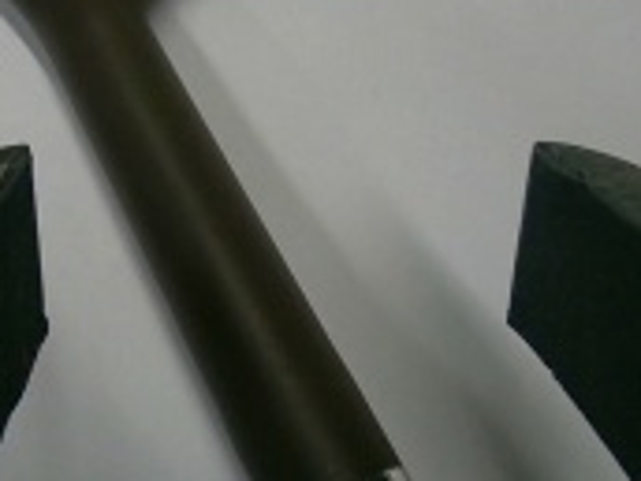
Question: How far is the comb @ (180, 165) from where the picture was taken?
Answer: 12.7 cm

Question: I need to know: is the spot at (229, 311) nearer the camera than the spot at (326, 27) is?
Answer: yep

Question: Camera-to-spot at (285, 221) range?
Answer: 13.8 cm

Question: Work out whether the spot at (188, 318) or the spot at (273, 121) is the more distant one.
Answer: the spot at (273, 121)

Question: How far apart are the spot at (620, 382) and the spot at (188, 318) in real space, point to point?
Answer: 6.1 cm

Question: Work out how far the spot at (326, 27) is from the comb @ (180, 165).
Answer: 4.5 cm

